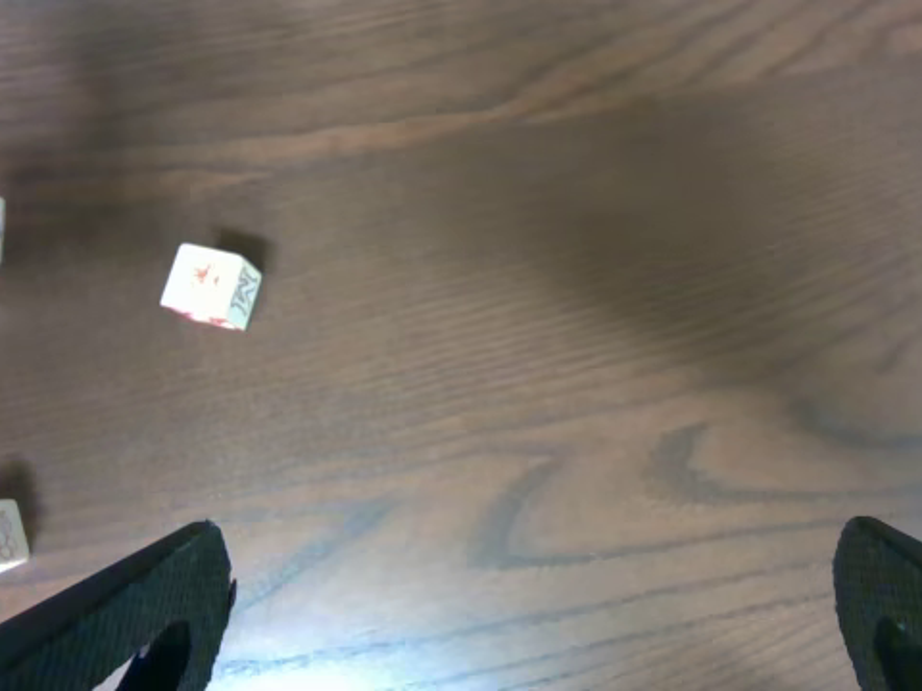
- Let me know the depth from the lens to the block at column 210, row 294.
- ~28.3cm.
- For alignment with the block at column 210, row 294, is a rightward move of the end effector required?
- No.
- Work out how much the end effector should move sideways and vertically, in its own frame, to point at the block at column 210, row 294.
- Left by 14.4cm and down by 2.6cm.
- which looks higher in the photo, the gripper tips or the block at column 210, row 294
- The block at column 210, row 294.
